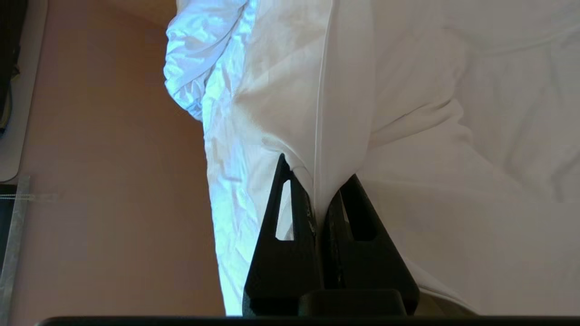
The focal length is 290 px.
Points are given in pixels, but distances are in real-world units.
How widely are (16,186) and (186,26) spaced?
1076 millimetres

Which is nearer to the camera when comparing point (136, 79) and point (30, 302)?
point (30, 302)

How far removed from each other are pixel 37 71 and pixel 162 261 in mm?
1213

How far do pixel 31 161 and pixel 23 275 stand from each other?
1.700 ft

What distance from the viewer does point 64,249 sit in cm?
128.7

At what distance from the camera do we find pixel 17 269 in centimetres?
116.8

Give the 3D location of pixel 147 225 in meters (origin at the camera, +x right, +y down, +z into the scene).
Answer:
(-0.769, 0.333, 1.557)

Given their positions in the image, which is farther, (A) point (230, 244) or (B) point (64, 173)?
(B) point (64, 173)

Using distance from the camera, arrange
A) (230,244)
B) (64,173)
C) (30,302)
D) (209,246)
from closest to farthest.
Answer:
(230,244) → (30,302) → (64,173) → (209,246)

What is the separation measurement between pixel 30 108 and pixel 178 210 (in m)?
0.889

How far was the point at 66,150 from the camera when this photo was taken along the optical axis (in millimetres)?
1466

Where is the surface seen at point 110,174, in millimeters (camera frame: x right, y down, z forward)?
(-966, 60, 1546)

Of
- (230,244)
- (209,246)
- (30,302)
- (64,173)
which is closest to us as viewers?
(230,244)

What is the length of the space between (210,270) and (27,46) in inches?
62.17

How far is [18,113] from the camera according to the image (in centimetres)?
139.8

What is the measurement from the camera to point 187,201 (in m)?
1.763

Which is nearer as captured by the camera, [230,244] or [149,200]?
[230,244]

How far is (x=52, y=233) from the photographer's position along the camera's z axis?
4.215 feet

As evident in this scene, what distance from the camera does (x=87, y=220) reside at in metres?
1.390

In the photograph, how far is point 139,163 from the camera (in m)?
1.679

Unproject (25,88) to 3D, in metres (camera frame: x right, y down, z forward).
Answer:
(-1.348, -0.380, 1.464)

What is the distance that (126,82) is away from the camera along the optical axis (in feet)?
6.065

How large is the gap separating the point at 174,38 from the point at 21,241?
107.4 centimetres
